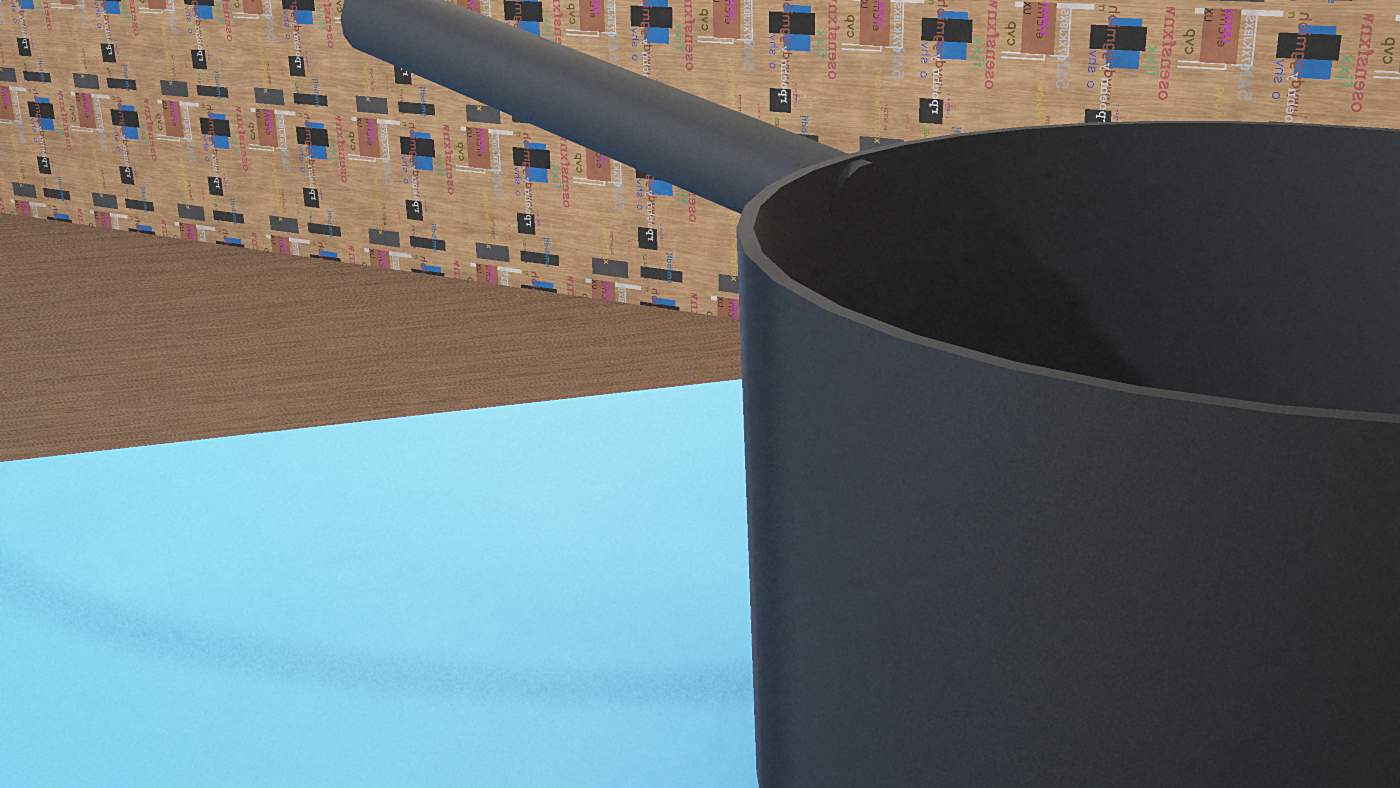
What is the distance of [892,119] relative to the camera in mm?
2701

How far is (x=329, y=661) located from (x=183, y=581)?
6.4cm

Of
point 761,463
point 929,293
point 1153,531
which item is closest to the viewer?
point 1153,531

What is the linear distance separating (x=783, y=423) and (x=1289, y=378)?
0.598 ft

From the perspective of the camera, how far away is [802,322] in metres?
0.235

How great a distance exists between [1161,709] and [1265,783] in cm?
1.6

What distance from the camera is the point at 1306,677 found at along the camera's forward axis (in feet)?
0.643

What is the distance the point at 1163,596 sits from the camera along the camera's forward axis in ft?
0.655

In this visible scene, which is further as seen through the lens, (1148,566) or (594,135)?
(594,135)

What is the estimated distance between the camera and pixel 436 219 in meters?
3.269

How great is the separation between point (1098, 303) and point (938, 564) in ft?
0.572

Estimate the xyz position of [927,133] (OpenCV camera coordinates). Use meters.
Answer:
(0.399, -0.457, 2.678)

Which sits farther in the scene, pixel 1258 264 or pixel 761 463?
pixel 1258 264

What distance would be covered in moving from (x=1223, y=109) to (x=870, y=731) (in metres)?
2.383

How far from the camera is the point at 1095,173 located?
0.366 m

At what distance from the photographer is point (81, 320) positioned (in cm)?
305.5

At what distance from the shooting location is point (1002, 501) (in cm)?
20.9

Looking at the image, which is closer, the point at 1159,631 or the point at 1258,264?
the point at 1159,631

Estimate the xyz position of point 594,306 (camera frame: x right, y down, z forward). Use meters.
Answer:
(-0.213, -0.177, 3.082)

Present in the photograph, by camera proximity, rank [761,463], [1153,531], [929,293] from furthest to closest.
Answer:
[929,293] > [761,463] > [1153,531]

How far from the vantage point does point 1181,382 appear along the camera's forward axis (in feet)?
1.254

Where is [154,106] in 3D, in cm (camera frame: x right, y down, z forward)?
(-127.5, -67.2, 356.7)

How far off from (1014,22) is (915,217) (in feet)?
7.604
